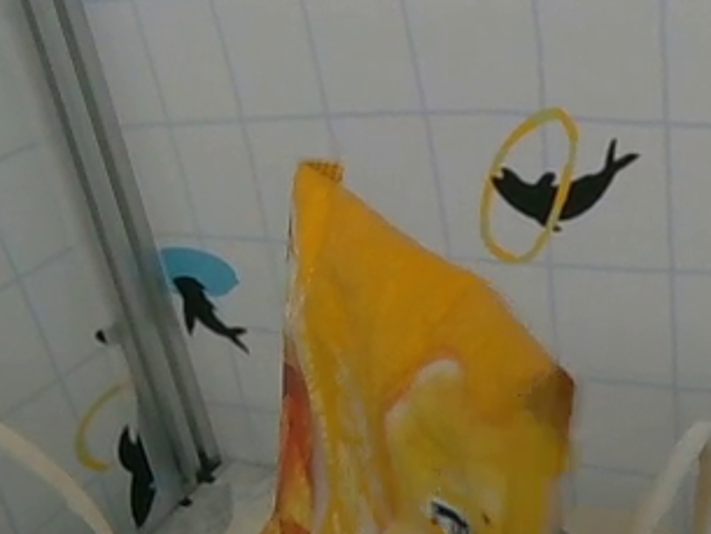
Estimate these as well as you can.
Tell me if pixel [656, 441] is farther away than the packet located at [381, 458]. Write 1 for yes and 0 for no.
1
